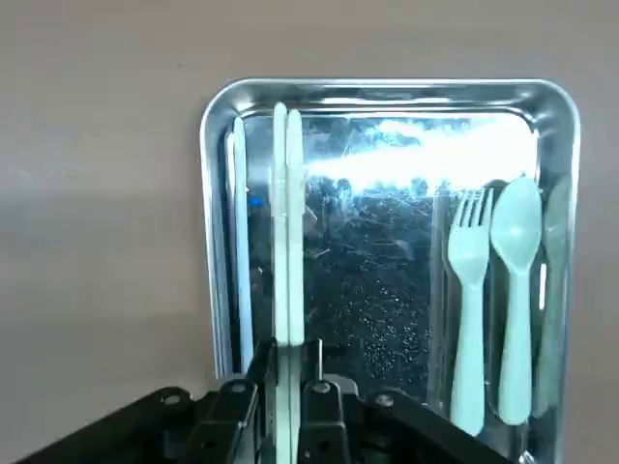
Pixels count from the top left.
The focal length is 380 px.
the cutlery box @ column 371, row 290 depth value:
222 mm.
the chopsticks @ column 288, row 233 distance from lens:
162 mm.
depth of the surface at column 99, row 442:
86 mm.
